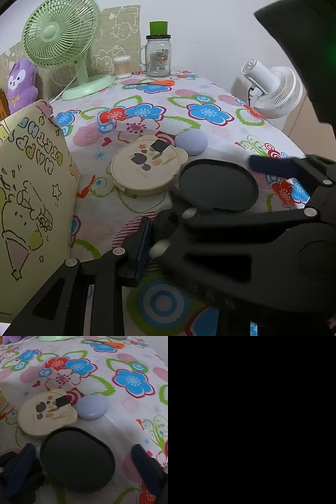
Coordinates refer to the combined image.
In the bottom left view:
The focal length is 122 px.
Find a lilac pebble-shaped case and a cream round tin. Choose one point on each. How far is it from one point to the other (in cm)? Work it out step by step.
Lilac pebble-shaped case: pixel (91, 408), depth: about 15.3 cm
Cream round tin: pixel (45, 414), depth: about 14.9 cm
Offset in the image plane: about 5.9 cm
Depth offset = 15.3 - 14.9 = 0.4 cm
Straight-line distance = sqrt(offset in the image plane^2 + depth offset^2) = sqrt(5.9^2 + 0.4^2) = 5.9 cm
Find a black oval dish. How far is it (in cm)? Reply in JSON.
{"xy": [78, 459], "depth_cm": 10.5}
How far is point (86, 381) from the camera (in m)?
0.203
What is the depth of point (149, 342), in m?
0.463
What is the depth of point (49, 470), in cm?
9.7
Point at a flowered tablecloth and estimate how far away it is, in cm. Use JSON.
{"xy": [123, 414], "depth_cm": 15.6}
